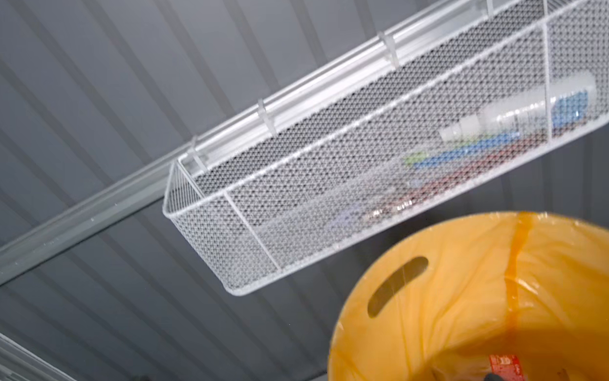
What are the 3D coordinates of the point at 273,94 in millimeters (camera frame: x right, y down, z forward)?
(-33, -96, 365)

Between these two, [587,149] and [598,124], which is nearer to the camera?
[598,124]

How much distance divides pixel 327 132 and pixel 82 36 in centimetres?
25.0

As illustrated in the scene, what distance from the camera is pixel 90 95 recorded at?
0.348 meters

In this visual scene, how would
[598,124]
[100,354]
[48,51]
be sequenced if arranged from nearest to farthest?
[598,124] → [48,51] → [100,354]

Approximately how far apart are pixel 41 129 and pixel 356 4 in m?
0.349

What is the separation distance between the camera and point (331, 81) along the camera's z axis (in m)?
0.341

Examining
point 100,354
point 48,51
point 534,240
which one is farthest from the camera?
point 100,354

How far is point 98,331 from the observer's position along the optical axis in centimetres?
51.5

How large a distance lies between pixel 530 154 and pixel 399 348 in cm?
23.7

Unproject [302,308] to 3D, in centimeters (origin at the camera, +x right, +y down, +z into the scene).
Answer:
(-0.2, 18.3, 53.7)

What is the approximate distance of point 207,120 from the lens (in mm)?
373

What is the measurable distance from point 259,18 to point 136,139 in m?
0.182

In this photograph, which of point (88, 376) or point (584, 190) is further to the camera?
point (88, 376)

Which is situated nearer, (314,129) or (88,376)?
(314,129)

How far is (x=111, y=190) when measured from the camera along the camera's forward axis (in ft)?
1.296

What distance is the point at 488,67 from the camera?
0.266 metres

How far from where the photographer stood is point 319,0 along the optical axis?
326mm

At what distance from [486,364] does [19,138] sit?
1.970ft

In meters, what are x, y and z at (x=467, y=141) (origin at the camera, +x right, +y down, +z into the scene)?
(0.160, -0.044, 0.320)

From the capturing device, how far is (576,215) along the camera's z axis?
1.637ft

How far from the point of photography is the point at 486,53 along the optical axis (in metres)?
0.240

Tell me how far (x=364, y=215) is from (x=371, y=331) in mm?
122
